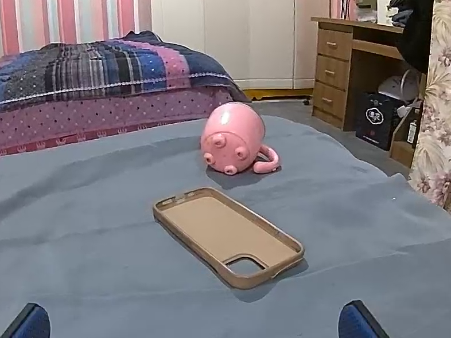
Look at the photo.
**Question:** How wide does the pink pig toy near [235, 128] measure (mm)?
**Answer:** 87 mm.

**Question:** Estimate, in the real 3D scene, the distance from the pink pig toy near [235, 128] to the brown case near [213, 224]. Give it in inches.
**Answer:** 5.4 in.

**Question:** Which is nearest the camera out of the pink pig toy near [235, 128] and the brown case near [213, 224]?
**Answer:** The brown case.

